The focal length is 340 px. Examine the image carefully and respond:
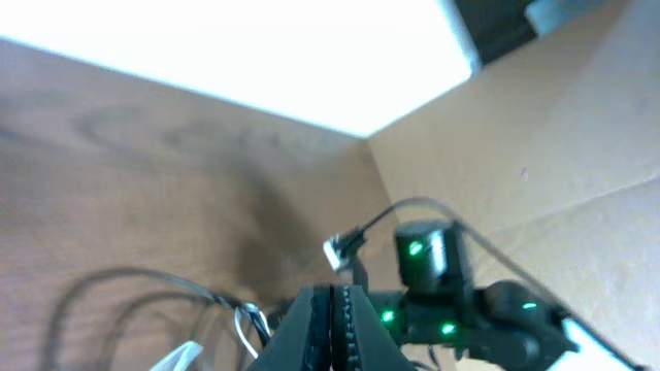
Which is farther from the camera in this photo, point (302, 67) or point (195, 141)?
point (302, 67)

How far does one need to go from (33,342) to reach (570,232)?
0.98 metres

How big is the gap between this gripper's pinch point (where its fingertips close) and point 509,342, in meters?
0.27

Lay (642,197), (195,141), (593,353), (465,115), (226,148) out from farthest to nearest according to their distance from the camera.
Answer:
(465,115) → (642,197) → (226,148) → (195,141) → (593,353)

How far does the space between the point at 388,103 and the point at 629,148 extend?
556 mm

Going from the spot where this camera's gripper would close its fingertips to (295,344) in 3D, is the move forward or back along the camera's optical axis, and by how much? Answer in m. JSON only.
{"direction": "back", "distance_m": 0.033}

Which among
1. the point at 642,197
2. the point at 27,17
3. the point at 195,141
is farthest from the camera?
the point at 642,197

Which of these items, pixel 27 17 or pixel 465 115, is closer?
pixel 27 17

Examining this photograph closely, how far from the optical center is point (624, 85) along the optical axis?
0.74m

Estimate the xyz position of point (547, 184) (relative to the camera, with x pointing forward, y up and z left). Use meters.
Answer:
(0.825, 0.002, -0.532)

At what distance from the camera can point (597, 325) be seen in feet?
2.53

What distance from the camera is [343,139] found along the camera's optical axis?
0.95 metres

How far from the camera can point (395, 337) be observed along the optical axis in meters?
0.34

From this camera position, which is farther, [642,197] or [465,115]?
[465,115]

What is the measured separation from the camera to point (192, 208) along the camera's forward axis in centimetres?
45.5

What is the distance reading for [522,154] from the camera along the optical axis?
2.790ft

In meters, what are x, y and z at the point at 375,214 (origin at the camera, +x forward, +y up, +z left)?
(0.925, -0.080, -0.119)

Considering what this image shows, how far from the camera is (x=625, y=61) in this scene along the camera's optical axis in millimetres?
742

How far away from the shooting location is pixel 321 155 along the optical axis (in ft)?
2.66

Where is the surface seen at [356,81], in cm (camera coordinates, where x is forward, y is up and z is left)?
(71.5, 22.2, -5.1)

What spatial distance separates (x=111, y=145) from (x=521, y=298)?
0.48 m

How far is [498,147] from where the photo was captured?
34.57 inches

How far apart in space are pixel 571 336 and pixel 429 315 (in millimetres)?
127

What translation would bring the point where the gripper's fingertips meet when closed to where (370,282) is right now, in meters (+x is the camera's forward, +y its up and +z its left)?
(0.657, -0.184, -0.087)

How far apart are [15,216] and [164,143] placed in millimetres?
190

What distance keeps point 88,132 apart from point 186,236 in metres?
0.17

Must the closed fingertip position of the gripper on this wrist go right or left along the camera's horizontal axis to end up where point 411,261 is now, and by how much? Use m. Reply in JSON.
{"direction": "right", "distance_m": 0.080}
